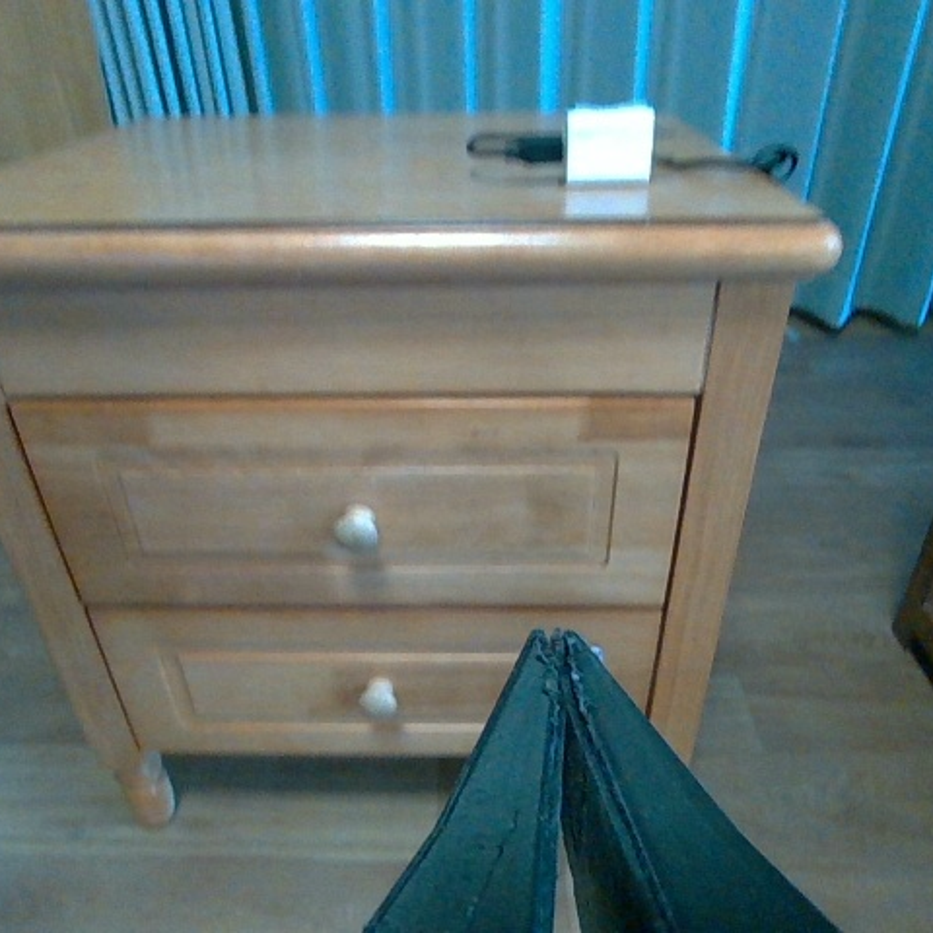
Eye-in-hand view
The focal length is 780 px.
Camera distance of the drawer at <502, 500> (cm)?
44.2
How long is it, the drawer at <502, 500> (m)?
0.365
